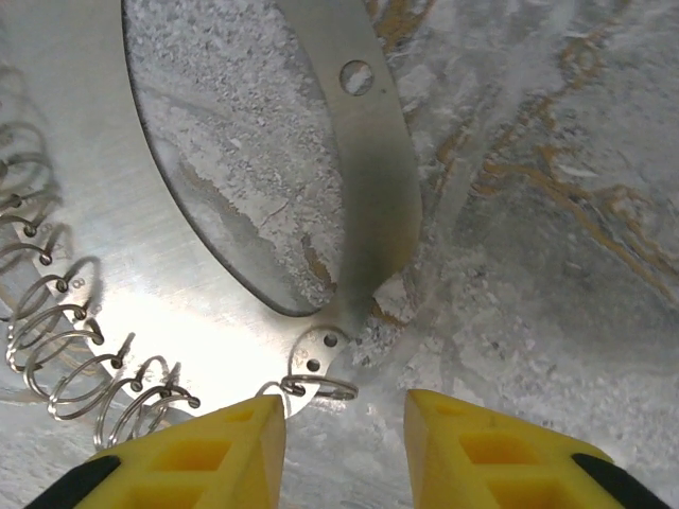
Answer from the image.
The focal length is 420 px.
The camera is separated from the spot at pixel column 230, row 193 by 120 millimeters.
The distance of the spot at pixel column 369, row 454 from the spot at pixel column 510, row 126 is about 108 millimeters.
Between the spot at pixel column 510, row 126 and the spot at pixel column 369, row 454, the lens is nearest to the spot at pixel column 510, row 126.
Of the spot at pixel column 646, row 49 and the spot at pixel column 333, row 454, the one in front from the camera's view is the spot at pixel column 646, row 49.
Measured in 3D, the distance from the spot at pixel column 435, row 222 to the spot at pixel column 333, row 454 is 82 millimeters.
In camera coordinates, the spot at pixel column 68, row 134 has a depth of 120 millimeters.
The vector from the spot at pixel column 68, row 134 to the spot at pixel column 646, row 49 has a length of 159 millimeters.
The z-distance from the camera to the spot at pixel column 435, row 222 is 117 millimeters.
